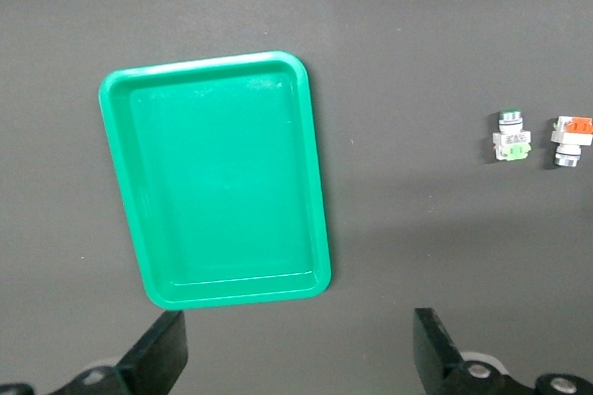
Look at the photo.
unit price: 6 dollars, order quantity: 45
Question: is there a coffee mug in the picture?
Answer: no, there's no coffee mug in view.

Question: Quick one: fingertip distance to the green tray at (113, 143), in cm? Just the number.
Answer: 44.0

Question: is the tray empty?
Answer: yes, it's empty

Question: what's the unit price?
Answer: the unit price is 6 dollars.

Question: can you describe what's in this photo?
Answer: an empty green tray sits on a grey surface with two small white parts to its right, one with orange and one with green, and dark gripper fingers show at the bottom.

